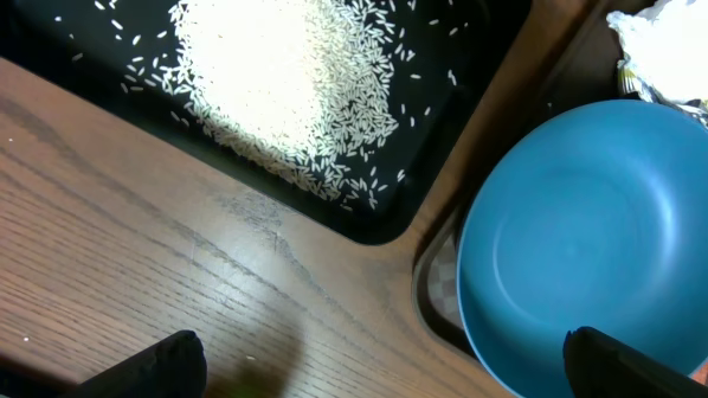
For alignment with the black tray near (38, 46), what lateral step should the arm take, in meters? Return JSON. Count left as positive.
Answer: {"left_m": 0.197}
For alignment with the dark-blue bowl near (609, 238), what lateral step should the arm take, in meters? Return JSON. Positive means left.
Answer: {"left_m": -0.169}
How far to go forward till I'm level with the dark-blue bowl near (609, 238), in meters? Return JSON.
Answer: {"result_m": 0.176}
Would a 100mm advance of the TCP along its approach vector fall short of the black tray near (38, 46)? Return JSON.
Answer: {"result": true}
